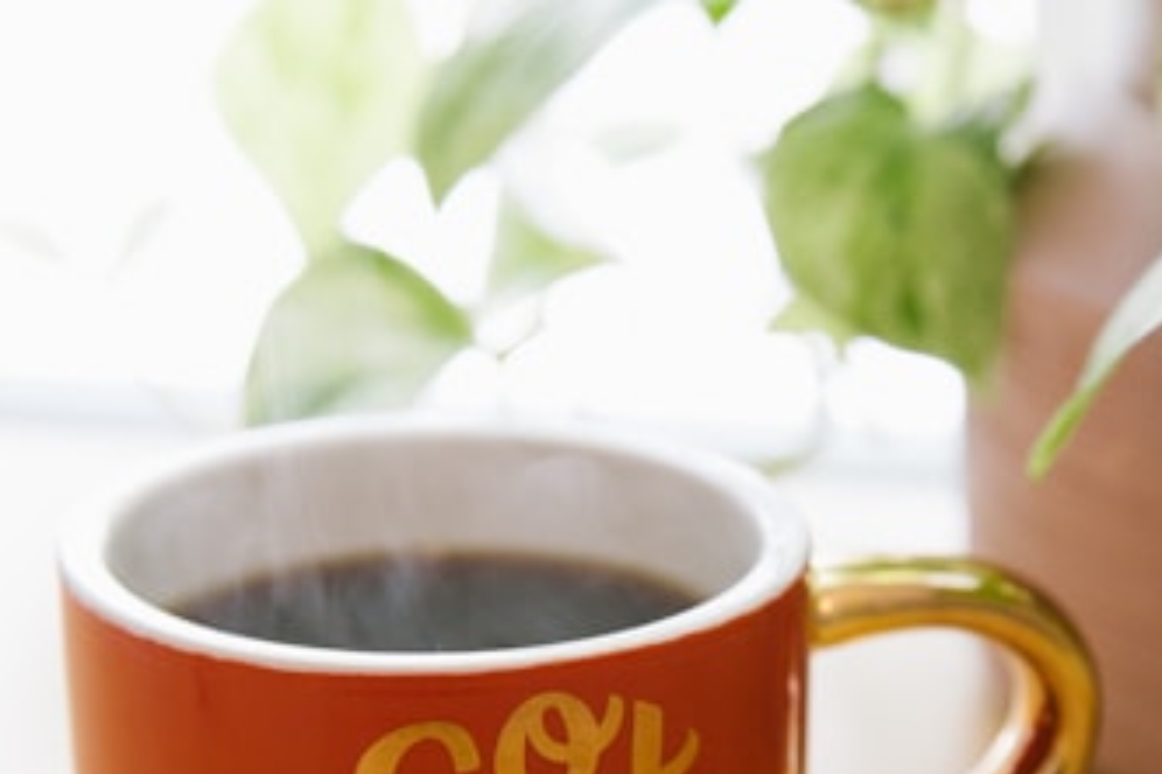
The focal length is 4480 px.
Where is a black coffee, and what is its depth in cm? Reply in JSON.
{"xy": [439, 604], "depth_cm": 56.7}
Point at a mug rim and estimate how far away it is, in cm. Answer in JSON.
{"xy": [456, 429], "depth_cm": 57.3}
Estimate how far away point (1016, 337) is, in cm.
63.6
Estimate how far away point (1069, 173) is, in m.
0.64
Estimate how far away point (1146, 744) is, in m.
0.65
